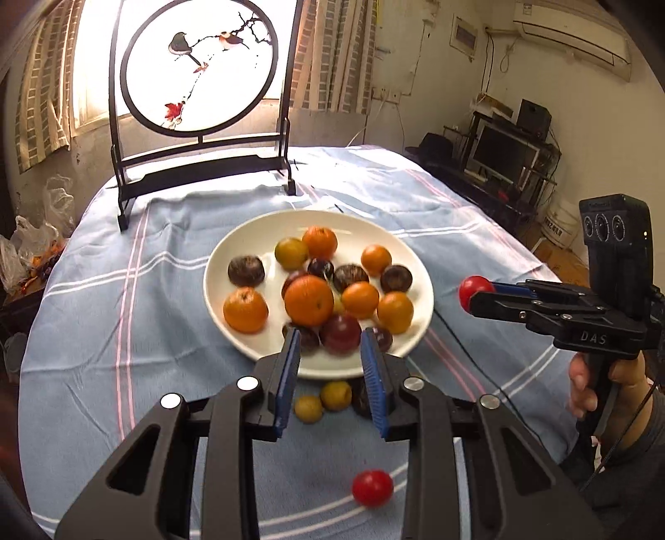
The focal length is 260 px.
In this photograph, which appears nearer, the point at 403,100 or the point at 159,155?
the point at 159,155

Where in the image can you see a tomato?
[371,488]

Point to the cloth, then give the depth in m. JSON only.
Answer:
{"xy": [124, 332], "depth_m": 0.208}

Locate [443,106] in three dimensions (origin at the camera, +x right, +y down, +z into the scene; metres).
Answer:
(0.729, -1.062, 1.263)

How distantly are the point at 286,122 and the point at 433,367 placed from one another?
0.487 m

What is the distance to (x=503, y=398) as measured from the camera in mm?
204

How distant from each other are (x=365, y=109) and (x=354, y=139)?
0.220 meters

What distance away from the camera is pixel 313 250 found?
1.035 ft

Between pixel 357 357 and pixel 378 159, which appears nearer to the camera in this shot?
pixel 357 357

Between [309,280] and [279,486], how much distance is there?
175 mm

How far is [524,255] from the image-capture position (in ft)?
1.439

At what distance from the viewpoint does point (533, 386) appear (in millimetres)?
210

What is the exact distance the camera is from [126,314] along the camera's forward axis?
0.224 meters

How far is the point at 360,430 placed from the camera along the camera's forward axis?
0.185 meters

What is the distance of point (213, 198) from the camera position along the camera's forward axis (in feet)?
1.446

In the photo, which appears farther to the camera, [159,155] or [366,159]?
[366,159]

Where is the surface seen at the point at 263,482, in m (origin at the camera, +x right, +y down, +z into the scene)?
(-0.051, 0.160, 0.141)

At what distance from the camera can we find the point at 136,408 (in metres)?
0.156

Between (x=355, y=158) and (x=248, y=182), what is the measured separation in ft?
1.210
